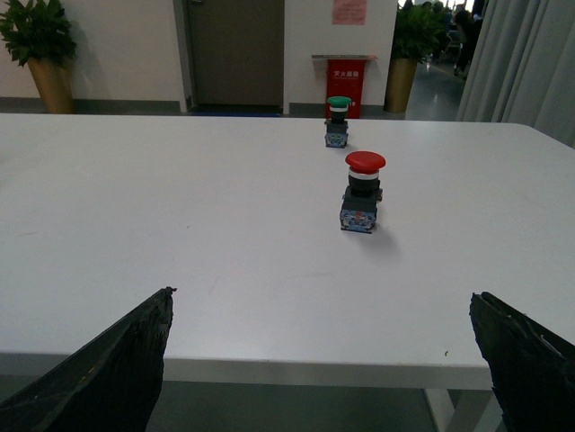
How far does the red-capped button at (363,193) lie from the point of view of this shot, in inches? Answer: 13.6
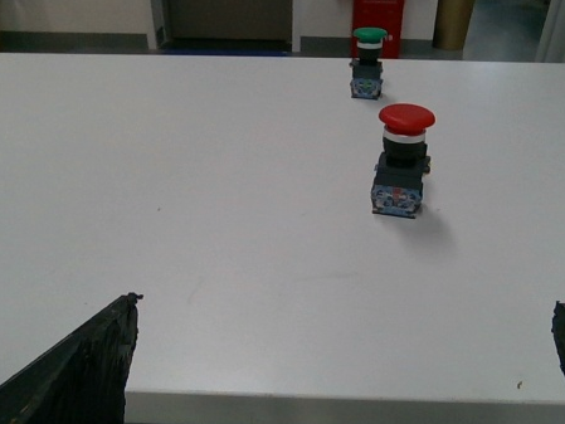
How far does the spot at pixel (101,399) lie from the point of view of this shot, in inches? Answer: 3.3
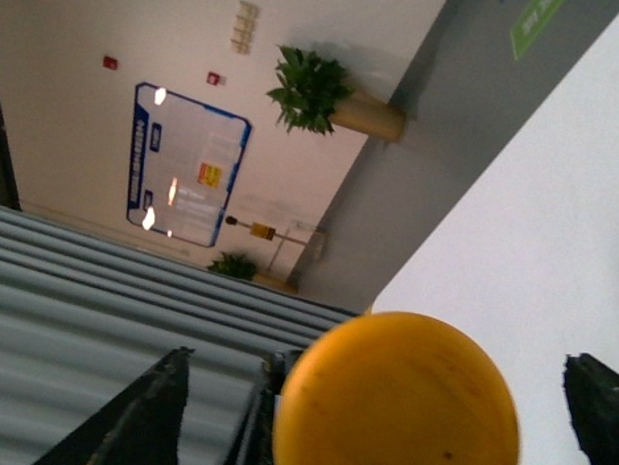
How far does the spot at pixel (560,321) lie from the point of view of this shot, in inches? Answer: 16.0
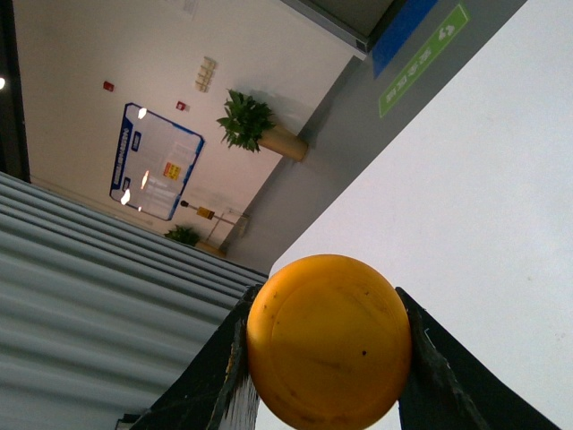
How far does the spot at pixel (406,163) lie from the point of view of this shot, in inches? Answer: 20.2
